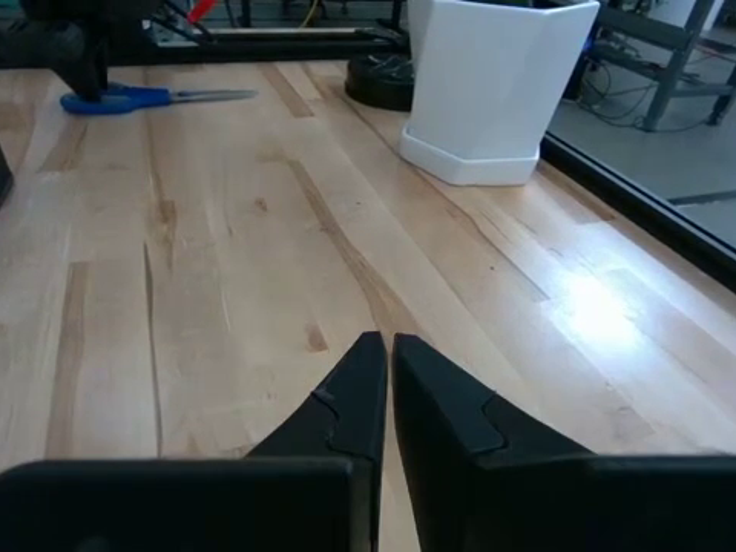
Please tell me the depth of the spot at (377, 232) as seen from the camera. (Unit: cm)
35.0
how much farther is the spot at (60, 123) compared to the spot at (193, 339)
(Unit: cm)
19.7
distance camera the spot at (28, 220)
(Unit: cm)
32.6
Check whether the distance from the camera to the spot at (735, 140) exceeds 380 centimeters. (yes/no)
No.
